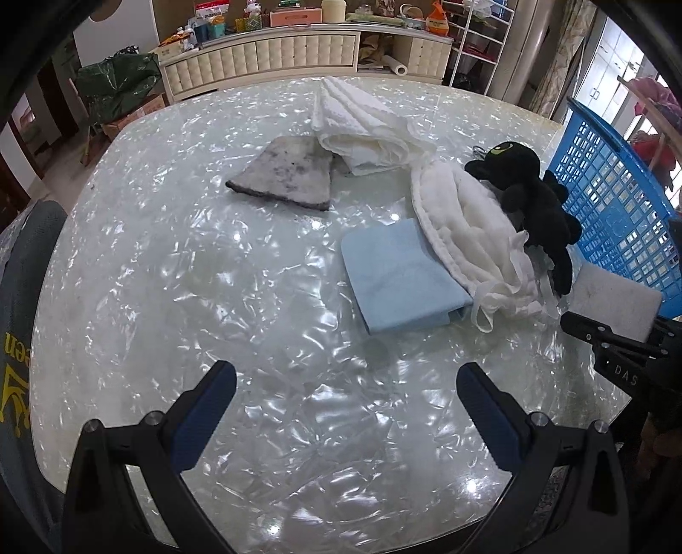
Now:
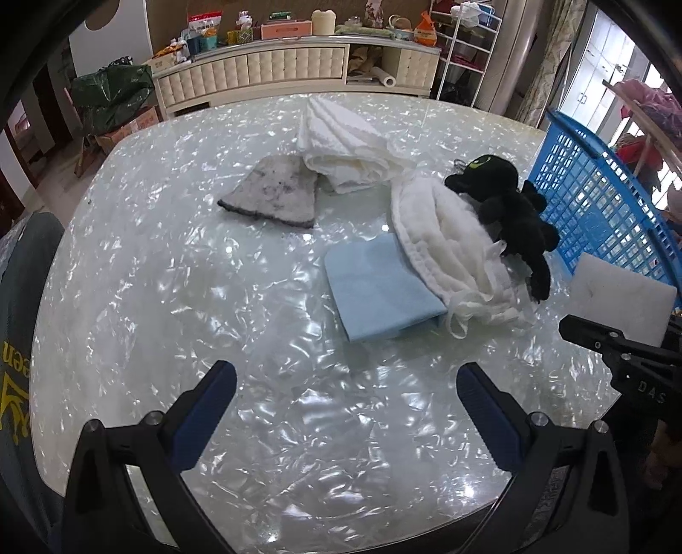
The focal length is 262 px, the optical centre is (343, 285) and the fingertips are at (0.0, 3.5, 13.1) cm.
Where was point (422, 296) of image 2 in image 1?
[446, 286]
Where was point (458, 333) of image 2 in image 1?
[483, 327]
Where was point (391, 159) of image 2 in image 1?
[411, 140]
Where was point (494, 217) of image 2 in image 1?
[517, 206]
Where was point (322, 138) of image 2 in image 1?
[339, 117]
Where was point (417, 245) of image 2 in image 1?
[440, 231]
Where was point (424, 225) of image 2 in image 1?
[447, 210]
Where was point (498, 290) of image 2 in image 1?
[524, 282]
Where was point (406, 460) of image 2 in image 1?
[424, 461]
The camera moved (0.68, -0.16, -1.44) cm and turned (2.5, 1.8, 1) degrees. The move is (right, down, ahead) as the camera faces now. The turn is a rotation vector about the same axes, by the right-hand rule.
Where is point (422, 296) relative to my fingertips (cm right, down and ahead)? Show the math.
Same point in image 1: (446, 286)
Lens distortion: too large to triangulate
Estimated depth ≈ 18.0 cm
Right of the camera = (x - centre x) × depth / focal length = (422 - 343) × 18.0 / 262 = 5.4 cm
Down from the camera = (y - centre y) × depth / focal length = (296 - 285) × 18.0 / 262 = 0.8 cm
From the fingertips = (right, down, depth) - fingertips = (5.4, 0.8, 18.0) - (0.0, 3.5, 13.1) = (5.4, -2.7, 4.9) cm
If I closed now, would that point be between the fingertips? no
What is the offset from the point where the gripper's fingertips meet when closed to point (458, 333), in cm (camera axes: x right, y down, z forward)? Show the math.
Same point in image 1: (483, 327)
Lens distortion: too large to triangulate
Estimated depth ≈ 16.7 cm
Right of the camera ≈ 7.9 cm
Down from the camera ≈ 3.4 cm
From the fingertips = (right, down, depth) - fingertips = (7.9, 3.4, 16.7) - (0.0, 3.5, 13.1) = (7.9, -0.1, 3.6) cm
If I closed now, would that point be between the fingertips? no
